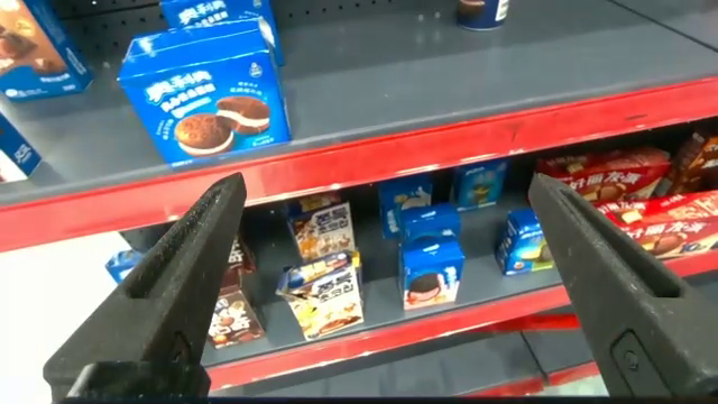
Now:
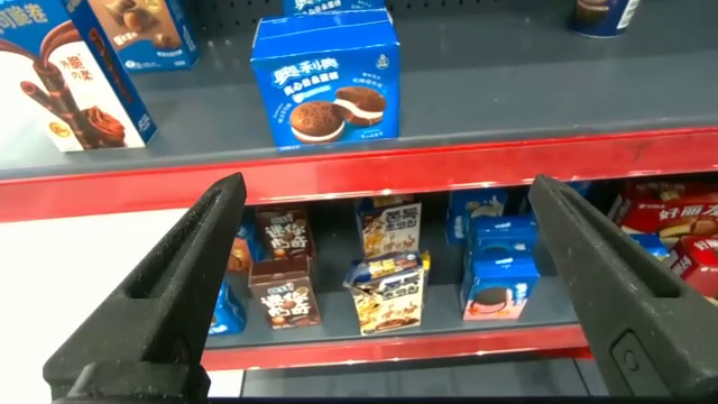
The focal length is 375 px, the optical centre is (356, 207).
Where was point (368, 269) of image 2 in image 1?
[300, 274]
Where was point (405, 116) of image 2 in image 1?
[299, 119]
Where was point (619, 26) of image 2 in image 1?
[498, 18]
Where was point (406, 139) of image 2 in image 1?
[299, 142]
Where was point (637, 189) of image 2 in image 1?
[548, 165]
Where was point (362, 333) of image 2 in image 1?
[307, 339]
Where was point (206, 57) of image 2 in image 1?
[101, 79]
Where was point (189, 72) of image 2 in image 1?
[80, 96]
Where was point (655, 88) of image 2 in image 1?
[527, 72]
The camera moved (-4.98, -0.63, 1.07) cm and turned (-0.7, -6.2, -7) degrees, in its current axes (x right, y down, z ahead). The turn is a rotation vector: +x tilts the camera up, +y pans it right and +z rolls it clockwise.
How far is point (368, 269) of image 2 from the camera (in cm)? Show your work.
Same point in image 1: (300, 274)
Lens distortion: small
With the camera's turn undone = (300, 274) rotated by (0.7, 6.2, 7) degrees = (334, 264)
Disparity in x = 334 - 368 = -34 px
Pixels from centre = 334 - 356 = -22 px
Depth = (focal length · move right - pixels from centre · move ahead) / disparity = (375 · (-4.98) - (-22) · 1.07) / (-34) = (-1867.5 - (-23.54)) / (-34) = -1843.96 / (-34) = 54.2 cm
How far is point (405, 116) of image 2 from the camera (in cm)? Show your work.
Same point in image 1: (299, 119)
Lens distortion: small
With the camera's turn undone = (299, 119) rotated by (0.7, 6.2, 7) degrees = (351, 111)
Disparity in x = 351 - 405 = -54 px
Pixels from centre = 351 - 356 = -5 px
Depth = (focal length · move right - pixels from centre · move ahead) / disparity = (375 · (-4.98) - (-5) · 1.07) / (-54) = (-1867.5 - (-5.35)) / (-54) = -1862.15 / (-54) = 34.5 cm
